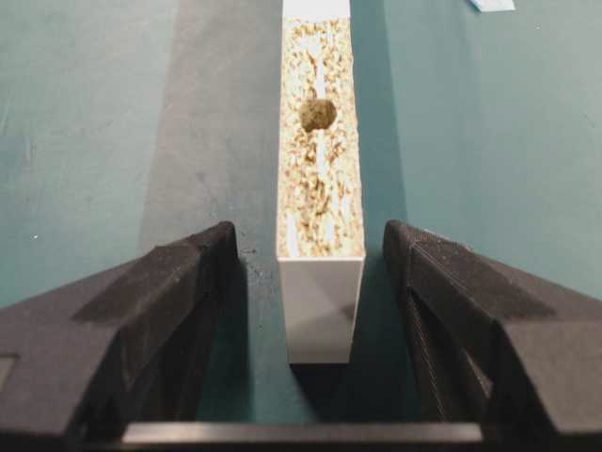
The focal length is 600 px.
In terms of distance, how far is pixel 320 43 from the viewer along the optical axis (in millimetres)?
143

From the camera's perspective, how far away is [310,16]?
14.9 cm

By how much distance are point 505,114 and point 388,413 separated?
4.50 inches

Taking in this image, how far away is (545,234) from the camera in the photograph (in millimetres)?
185

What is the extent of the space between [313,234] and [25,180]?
129 millimetres

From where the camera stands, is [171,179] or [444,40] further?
[444,40]

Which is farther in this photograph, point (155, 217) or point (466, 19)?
point (466, 19)

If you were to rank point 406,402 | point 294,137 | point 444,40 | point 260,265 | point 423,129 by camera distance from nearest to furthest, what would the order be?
point 294,137
point 406,402
point 260,265
point 423,129
point 444,40

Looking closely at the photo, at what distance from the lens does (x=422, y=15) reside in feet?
0.780

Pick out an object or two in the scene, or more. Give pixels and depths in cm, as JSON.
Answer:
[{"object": "wooden board", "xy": [320, 179], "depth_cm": 12.2}]

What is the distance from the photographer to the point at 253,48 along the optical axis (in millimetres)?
231

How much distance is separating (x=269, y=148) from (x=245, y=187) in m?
0.018

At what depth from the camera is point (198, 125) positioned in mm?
212

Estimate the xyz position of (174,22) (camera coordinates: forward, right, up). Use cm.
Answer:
(24.0, -4.7, 8.0)

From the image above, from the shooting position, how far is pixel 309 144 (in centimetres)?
12.7

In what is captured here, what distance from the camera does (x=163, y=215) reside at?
19.3 centimetres

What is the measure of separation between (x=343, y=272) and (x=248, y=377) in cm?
6.3

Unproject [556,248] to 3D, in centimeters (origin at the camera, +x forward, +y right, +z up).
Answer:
(18.3, 8.1, -0.8)
